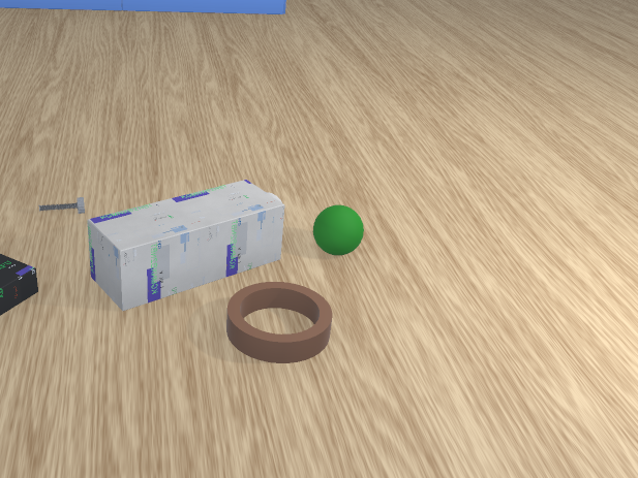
the box at [184, 242] z distance from camera: 30 in.
depth of point [305, 341]: 27 in.
camera-to-point [14, 49] distance: 57 in.
front-most of point [245, 289], the bolt at [72, 205]: Point [245, 289].
measured depth of point [324, 220]: 33 in.
the bolt at [72, 205] ↔ the box at [184, 242] distance: 9 in.
point [300, 127] depth estimate: 48 in.
line length point [324, 220] to point [554, 434]: 13 in.
